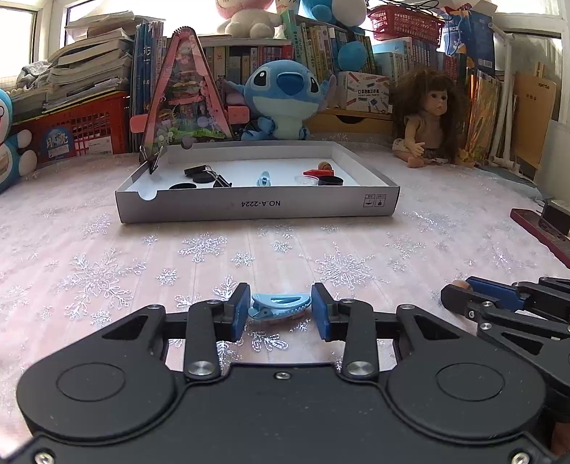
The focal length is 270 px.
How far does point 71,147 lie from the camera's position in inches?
17.40

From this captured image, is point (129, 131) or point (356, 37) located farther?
point (356, 37)

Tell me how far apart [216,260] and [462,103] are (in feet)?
2.077

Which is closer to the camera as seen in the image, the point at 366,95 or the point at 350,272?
the point at 350,272

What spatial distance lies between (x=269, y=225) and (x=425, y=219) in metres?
0.185

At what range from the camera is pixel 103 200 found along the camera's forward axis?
289 millimetres

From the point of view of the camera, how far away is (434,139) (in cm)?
52.4

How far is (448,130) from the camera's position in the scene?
50.6 centimetres

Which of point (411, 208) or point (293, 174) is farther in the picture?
point (293, 174)

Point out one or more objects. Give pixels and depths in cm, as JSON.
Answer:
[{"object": "tablecloth", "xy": [102, 256], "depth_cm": 19.7}]

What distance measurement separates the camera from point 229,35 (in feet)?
1.536

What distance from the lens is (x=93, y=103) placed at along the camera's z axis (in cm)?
40.6

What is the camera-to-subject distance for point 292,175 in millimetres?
385

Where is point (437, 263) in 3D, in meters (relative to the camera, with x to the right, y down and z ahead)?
(0.138, 0.030, 0.217)

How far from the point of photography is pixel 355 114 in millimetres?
576

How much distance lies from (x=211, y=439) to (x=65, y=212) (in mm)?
346

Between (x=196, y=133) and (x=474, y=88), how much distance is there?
748 millimetres

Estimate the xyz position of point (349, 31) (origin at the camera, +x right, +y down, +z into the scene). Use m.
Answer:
(0.162, -0.496, 0.525)
